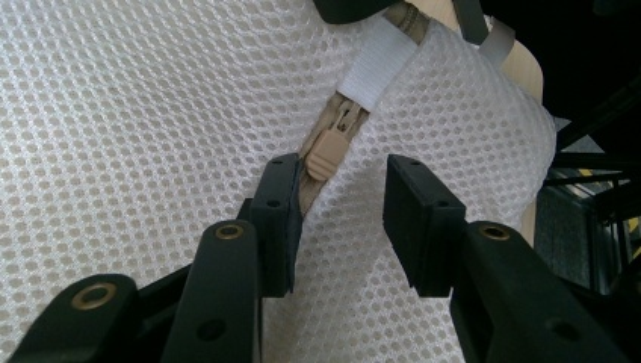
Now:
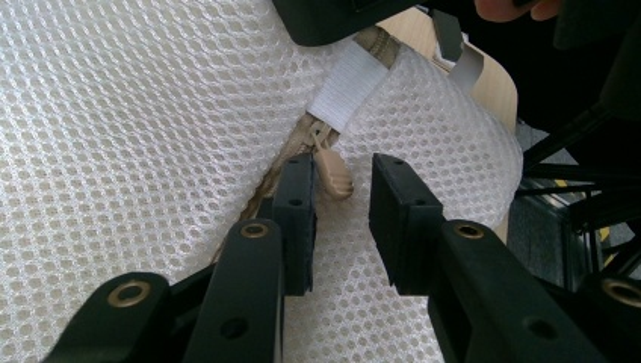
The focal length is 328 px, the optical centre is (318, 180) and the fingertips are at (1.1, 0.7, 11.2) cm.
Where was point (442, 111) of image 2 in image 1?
[472, 86]
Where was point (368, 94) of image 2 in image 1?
[397, 71]
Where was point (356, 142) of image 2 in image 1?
[386, 121]
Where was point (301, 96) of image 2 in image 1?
[331, 75]
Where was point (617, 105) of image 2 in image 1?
out of view
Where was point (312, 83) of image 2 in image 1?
[342, 62]
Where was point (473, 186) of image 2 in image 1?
[506, 163]
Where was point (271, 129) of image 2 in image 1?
[301, 109]
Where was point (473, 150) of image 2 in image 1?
[505, 126]
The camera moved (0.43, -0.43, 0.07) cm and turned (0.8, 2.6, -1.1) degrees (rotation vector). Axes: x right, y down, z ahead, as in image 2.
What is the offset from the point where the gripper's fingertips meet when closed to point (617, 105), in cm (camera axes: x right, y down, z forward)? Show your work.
In image 1: out of view, so can't triangulate
Estimated depth ≈ 12.5 cm
Right of the camera = (x - centre x) × depth / focal length = (617 - 318) × 12.5 / 328 = 11.4 cm
Down from the camera = (y - centre y) × depth / focal length = (105 - 180) × 12.5 / 328 = -2.9 cm
Offset = (right, down, depth) - fingertips = (11.4, -2.9, 12.5) - (1.1, 0.7, 11.2) = (10.3, -3.6, 1.3) cm
Between the fingers? no
